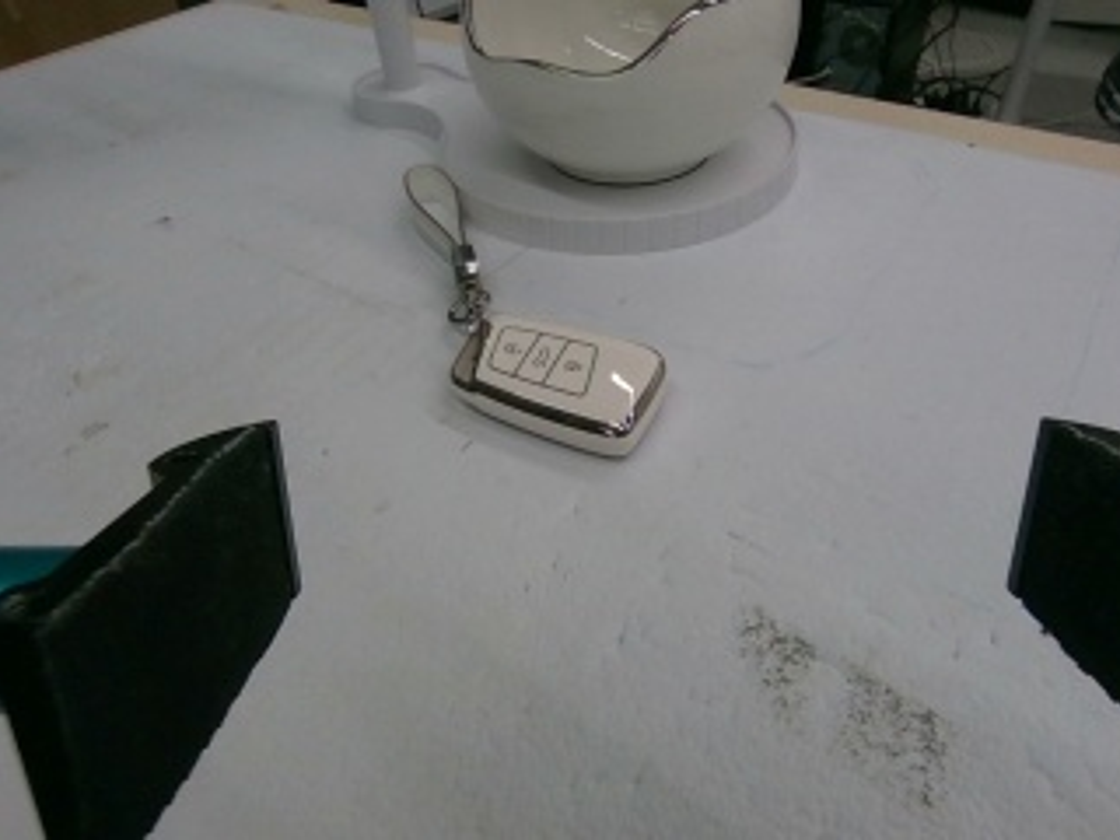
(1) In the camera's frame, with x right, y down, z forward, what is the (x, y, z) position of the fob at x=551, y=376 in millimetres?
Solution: [-5, -14, 229]
